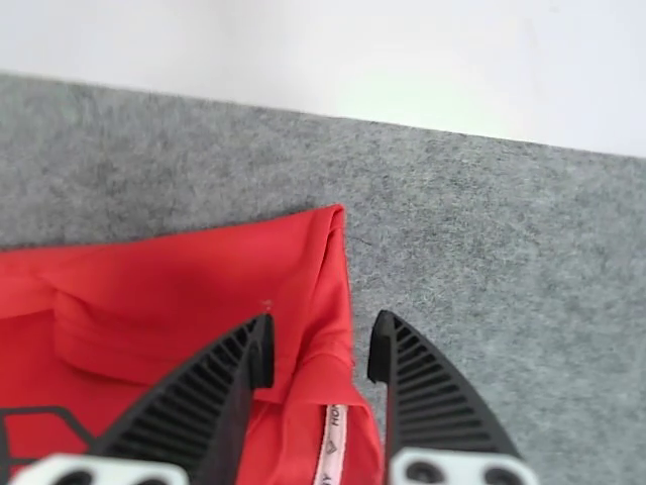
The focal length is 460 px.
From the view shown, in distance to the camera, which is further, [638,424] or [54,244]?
[54,244]

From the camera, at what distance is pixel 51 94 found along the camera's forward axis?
11.40 inches

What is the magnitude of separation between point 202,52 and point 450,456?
27.9 centimetres

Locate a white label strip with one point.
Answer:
(332, 449)

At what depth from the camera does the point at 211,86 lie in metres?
0.285

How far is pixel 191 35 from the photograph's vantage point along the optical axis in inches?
11.37

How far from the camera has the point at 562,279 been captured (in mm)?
217

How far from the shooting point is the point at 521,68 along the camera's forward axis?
0.259m

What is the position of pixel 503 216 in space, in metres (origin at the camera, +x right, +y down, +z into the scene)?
(0.095, -0.010, 0.233)

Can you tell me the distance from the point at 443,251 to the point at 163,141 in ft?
0.553

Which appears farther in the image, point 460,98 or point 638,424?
point 460,98

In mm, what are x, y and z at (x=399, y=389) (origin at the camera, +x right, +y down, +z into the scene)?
(18, 32, 98)

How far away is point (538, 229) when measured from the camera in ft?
0.751

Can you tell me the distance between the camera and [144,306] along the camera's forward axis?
18.8 centimetres

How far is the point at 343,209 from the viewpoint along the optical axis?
221mm

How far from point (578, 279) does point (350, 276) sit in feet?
0.350

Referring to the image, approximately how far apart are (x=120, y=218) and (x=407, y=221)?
0.150 metres

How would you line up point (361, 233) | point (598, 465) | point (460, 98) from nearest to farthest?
point (598, 465) < point (361, 233) < point (460, 98)
